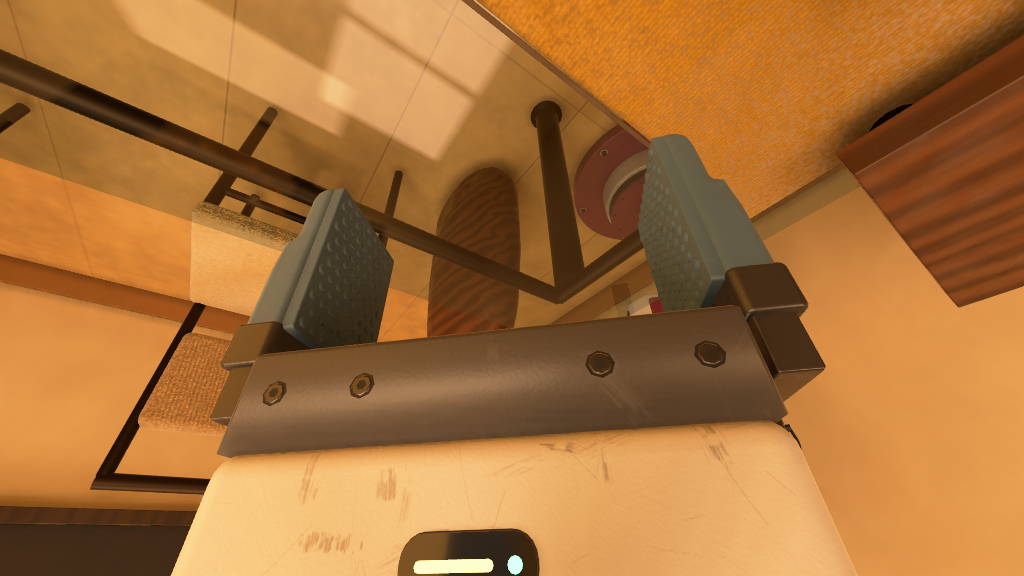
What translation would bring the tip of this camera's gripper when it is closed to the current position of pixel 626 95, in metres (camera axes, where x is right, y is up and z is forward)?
(0.111, 0.153, 0.218)

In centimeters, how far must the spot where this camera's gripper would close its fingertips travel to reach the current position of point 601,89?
27.8

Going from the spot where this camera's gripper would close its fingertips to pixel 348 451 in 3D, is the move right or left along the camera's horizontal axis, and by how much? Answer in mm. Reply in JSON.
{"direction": "left", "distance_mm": 24}

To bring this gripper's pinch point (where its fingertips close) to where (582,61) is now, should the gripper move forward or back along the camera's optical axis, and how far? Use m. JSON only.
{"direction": "forward", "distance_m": 0.193}

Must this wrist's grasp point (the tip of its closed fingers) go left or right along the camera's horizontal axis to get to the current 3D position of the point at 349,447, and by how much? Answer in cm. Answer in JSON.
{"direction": "left", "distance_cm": 2.4}

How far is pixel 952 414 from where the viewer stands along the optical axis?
0.868m

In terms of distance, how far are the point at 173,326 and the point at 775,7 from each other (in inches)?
99.51

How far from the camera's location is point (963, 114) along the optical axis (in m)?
0.301

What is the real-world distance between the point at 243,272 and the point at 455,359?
1.184 metres

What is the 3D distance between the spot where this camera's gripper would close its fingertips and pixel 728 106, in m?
0.346

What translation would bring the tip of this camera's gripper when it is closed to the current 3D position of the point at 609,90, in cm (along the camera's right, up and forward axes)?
(9.4, 15.5, 21.4)

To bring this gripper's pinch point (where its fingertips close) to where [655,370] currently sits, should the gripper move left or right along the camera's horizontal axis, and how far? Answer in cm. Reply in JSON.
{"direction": "right", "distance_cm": 2.7}

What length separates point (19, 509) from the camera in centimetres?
129.3

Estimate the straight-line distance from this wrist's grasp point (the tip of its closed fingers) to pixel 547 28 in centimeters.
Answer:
25.4

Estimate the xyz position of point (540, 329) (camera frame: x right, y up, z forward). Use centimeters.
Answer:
(0.5, -0.8, 6.9)

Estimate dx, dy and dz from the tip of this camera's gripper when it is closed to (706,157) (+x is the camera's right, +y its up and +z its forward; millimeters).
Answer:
(215, 115, 275)

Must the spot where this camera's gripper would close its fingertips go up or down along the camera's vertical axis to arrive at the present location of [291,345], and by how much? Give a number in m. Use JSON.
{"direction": "down", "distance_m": 0.042}

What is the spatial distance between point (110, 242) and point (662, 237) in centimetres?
231.5

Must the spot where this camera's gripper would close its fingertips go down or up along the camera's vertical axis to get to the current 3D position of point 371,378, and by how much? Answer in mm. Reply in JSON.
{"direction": "down", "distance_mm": 44}

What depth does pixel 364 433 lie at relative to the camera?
63mm
